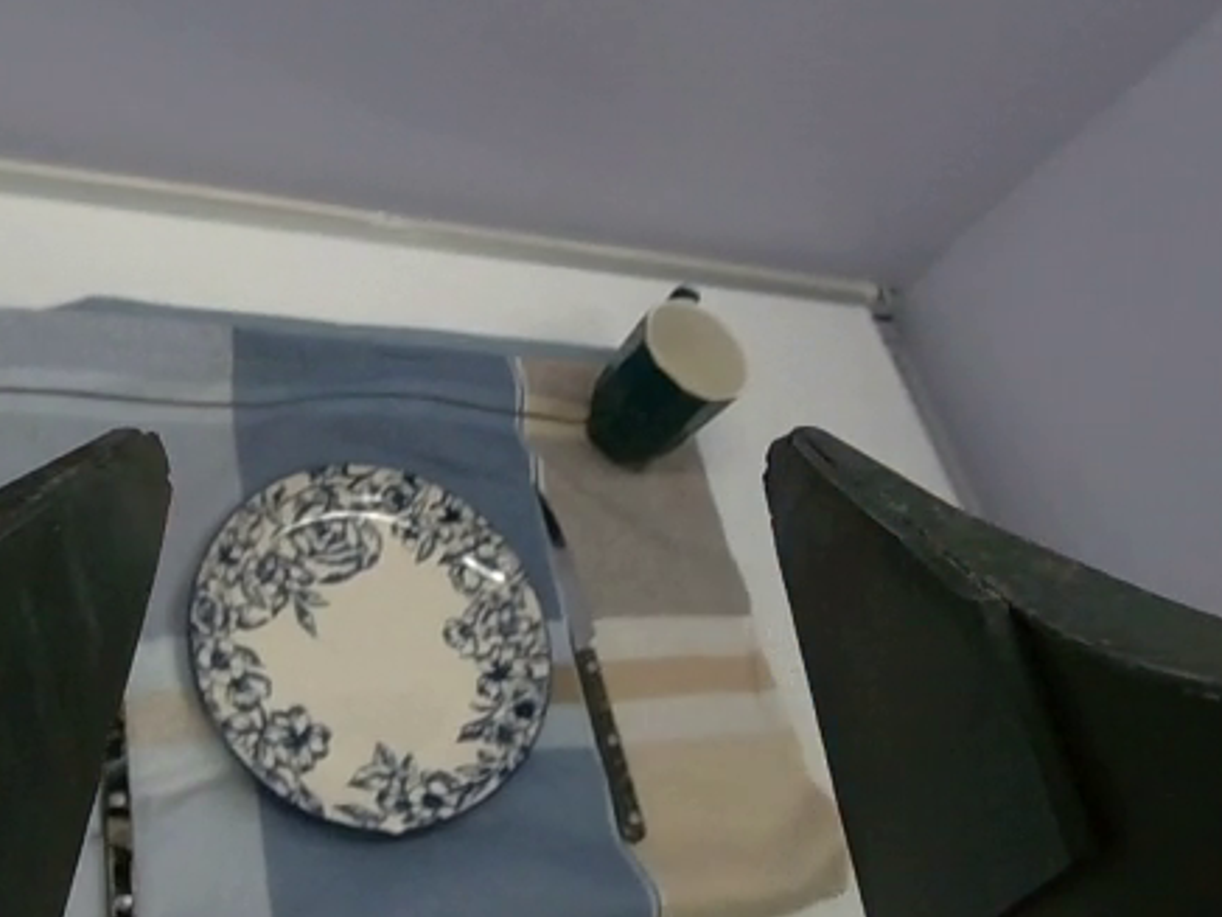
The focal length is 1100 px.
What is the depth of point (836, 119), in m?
0.876
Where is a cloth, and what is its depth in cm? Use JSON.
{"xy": [256, 893], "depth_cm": 52.6}
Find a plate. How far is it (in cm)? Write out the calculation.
Location: (368, 621)
Endpoints: (236, 513), (503, 781)
Size in the image = √((503 − 236)² + (781 − 513)²) = 378 px
Physical size ≈ 21.2 cm
Depth = focal length × physical size / size in the image = 1100 × 21.2 / 378 = 61.7 cm
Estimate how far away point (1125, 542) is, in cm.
87.3
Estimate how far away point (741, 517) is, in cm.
82.0
